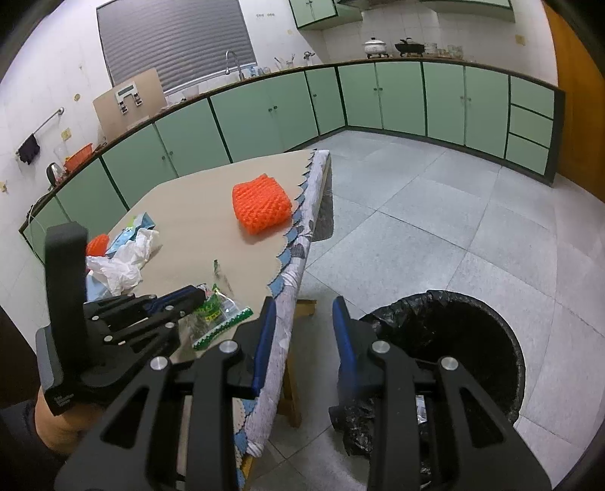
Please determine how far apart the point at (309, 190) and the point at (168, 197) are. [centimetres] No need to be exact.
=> about 39 cm
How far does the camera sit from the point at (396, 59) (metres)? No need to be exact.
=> about 1.34 m
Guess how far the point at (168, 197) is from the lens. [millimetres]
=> about 501 mm
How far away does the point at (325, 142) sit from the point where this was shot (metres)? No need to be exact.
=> about 2.05 m
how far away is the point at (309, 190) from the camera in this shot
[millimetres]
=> about 335 mm
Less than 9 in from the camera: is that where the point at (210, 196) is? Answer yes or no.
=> no
